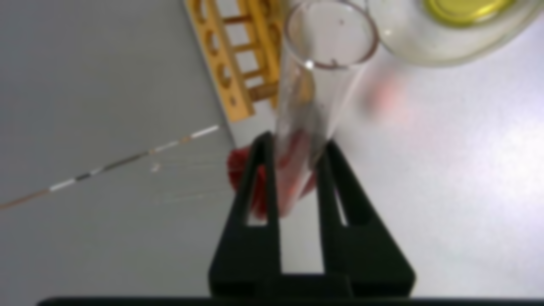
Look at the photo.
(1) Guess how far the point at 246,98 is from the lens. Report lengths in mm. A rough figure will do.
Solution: 239
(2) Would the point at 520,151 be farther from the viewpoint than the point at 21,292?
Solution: No
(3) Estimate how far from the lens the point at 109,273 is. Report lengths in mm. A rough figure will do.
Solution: 377
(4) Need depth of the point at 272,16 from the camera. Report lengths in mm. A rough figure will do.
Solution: 276
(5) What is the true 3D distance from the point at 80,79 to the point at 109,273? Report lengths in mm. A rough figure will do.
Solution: 269
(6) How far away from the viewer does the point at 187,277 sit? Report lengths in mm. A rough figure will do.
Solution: 434
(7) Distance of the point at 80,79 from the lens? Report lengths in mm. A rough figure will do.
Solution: 364
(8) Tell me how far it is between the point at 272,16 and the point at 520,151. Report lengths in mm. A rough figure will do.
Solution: 232
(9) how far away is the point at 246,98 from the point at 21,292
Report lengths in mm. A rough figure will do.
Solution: 365
